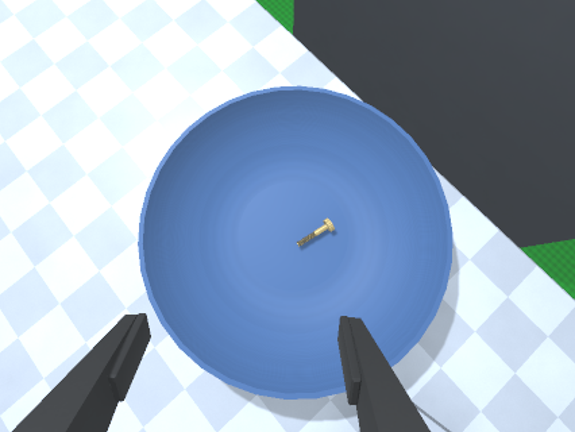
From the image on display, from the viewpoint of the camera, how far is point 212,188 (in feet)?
0.83

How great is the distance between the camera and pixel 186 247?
0.24m

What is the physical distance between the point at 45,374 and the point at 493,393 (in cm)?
29.5

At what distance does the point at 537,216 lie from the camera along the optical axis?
2.466 ft

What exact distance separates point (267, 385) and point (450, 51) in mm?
641

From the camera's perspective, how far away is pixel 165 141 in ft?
0.89

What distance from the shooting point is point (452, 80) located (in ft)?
2.16

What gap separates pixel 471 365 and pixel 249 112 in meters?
0.23

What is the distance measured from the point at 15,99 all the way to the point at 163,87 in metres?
0.12

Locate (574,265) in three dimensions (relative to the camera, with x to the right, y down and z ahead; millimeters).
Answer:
(855, 140, 1083)

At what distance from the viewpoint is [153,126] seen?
27.4 centimetres

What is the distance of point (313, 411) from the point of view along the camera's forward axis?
23.7cm

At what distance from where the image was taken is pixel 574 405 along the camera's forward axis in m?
0.24

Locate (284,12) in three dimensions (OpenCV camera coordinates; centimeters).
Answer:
(-1.5, -76.1, 125.5)
